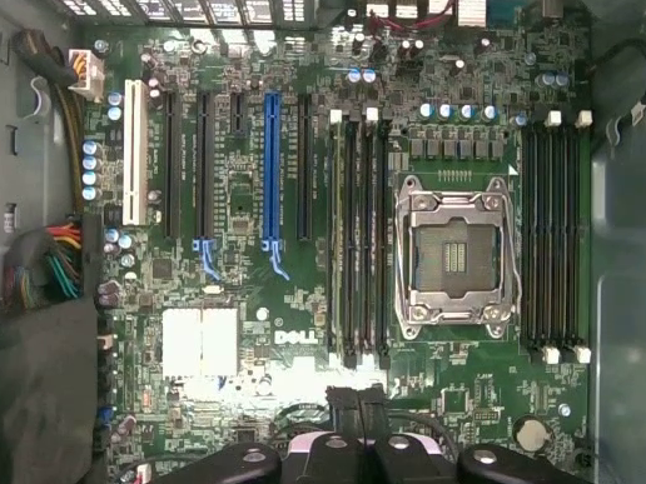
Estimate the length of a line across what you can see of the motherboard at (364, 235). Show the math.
Actual size ≈ 30.5 cm
Edge pixels: (106, 237), (586, 234)
Size in pixels = √((586 − 106)² + (237 − 234)²) = 480 px
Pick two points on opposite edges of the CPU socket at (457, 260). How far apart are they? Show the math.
Actual size ≈ 8.3 cm
Edge pixels: (457, 191), (457, 323)
Size in pixels = 323 − 191 = 132 px
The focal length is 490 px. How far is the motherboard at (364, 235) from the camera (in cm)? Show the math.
Distance from the camera = focal length × actual size ÷ size in pixels = 490 × 30.5 ÷ 480 = 31.1 cm
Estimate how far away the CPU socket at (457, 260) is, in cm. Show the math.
Distance from the camera = focal length × actual size ÷ size in pixels = 490 × 8.3 ÷ 132 = 30.8 cm
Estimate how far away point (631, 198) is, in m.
0.289
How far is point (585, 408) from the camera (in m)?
0.323
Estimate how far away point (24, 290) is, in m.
0.232
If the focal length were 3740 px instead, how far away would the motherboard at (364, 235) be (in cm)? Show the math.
Distance from the camera = focal length × actual size ÷ size in pixels = 3740 × 30.5 ÷ 480 = 237.6 cm
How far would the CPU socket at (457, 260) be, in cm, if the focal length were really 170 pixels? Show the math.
Distance from the camera = focal length × actual size ÷ size in pixels = 170 × 8.3 ÷ 132 = 10.7 cm
